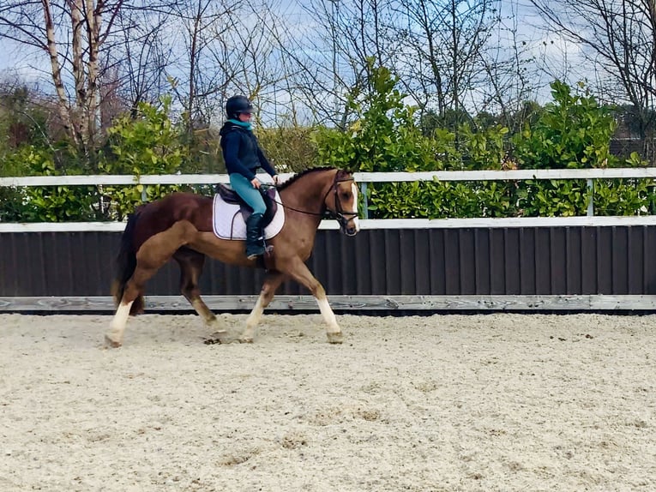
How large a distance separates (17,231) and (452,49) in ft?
22.3

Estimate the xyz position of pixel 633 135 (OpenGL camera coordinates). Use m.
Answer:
(4.49, 1.63, -11.00)

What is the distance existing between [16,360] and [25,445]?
231cm

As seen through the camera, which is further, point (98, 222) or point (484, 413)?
point (98, 222)

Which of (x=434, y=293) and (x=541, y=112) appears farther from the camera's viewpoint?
(x=541, y=112)

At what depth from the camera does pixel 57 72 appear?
10.9 metres

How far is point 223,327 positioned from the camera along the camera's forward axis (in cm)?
728

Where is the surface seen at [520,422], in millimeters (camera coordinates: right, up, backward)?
(1092, -1002, -4257)

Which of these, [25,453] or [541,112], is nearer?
[25,453]

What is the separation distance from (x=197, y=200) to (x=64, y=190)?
2.49m

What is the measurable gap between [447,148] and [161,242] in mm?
3309

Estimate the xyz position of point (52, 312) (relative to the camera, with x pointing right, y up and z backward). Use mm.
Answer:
(-3146, -759, -8556)

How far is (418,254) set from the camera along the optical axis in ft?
26.0

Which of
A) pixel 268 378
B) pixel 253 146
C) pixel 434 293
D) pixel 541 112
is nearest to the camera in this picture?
pixel 268 378

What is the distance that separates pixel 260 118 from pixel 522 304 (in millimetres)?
5978

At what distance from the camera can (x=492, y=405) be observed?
4617 mm

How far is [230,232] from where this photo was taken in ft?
22.1

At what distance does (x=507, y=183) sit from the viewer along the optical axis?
798cm

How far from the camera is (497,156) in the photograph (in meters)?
8.07

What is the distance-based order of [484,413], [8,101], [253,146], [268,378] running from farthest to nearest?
[8,101] > [253,146] > [268,378] > [484,413]

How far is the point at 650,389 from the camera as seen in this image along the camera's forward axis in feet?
16.1

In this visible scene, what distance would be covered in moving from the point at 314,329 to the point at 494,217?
2.28 metres

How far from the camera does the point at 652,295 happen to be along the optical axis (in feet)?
25.0
